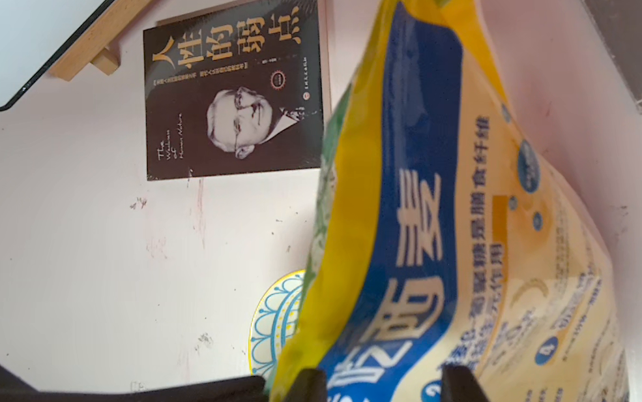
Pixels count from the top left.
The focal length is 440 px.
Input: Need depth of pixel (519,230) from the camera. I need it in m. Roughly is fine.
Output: The depth of pixel (519,230) is 0.12 metres.
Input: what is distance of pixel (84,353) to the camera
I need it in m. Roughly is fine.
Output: Along the camera's viewing axis, pixel (84,353) is 0.56 metres out.
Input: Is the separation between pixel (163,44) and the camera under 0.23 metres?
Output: No
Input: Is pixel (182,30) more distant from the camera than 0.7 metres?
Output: No
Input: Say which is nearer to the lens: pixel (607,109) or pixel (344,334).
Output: Of pixel (607,109) and pixel (344,334), the camera is closer to pixel (344,334).
